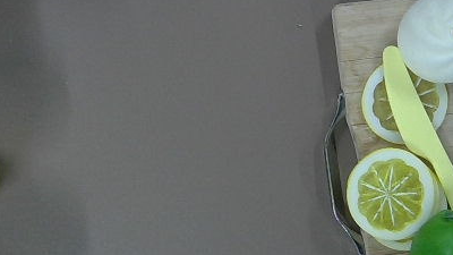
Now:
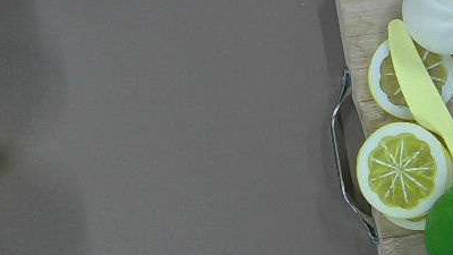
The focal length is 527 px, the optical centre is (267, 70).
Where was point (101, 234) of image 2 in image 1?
[101, 242]
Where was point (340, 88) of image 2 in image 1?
[334, 110]
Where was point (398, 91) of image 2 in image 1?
[389, 116]
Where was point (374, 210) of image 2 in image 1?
[362, 230]
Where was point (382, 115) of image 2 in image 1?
[374, 138]
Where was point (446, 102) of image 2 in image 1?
[437, 128]
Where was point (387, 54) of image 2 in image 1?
[381, 80]
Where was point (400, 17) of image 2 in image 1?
[395, 44]
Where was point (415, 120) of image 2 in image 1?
[405, 145]
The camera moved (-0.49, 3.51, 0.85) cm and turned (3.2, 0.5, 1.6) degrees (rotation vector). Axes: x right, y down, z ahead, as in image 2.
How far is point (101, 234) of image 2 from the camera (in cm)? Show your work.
In image 1: (101, 242)
Lens distortion: small
Corrected for the turn = (101, 242) rotated by (-3.2, -0.5, -1.6) degrees = (98, 281)
Disparity in y = 281 - 234 = 47 px
Pixels from centre = 281 - 70 = 211 px
Depth = (focal length * move down - pixels from centre * move ahead) / disparity = (527 * 3.51 - 211 * 0.85) / 47 = (1849.77 - 179.35) / 47 = 1670.42 / 47 = 35.5 cm
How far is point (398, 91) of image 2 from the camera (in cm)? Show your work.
In image 1: (389, 116)
Lens distortion: small
Corrected for the turn = (389, 116) rotated by (-3.2, -0.5, -1.6) degrees = (387, 142)
Disparity in y = 142 - 91 = 51 px
Pixels from centre = 142 - 70 = 72 px
Depth = (focal length * move down - pixels from centre * move ahead) / disparity = (527 * 3.51 - 72 * 0.85) / 51 = (1849.77 - 61.2) / 51 = 1788.57 / 51 = 35.1 cm
